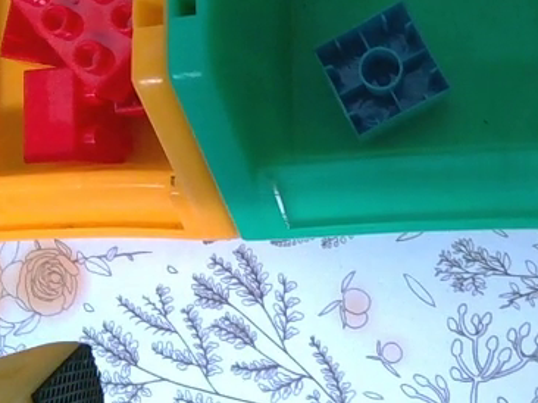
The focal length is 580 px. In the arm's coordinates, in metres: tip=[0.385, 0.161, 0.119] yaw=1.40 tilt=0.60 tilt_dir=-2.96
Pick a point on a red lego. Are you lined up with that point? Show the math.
Red lego: at (72, 125)
Spot straight below the gripper: (391, 286)
Gap right in the picture ≈ -0.098 m
Gap up in the picture ≈ 0.054 m
Picture right, in the arm's axes = (cos(yaw), sin(yaw)) = (cos(1.40), sin(1.40)) = (0.170, 0.985)
Picture up, in the arm's axes = (-sin(yaw), cos(yaw)) = (-0.985, 0.170)
Move = gap right * picture right + gap up * picture up = -0.098 * (0.170, 0.985) + 0.054 * (-0.985, 0.170) = (-0.070, -0.087) m
New position = tip + move = (0.385, 0.161) + (-0.070, -0.087) = (0.315, 0.074) m
Distance to move = sqrt((-0.070)^2 + (-0.087)^2) = 0.112 m
Lined up (within 0.02 m)? 0.112 >= 0.02, so no
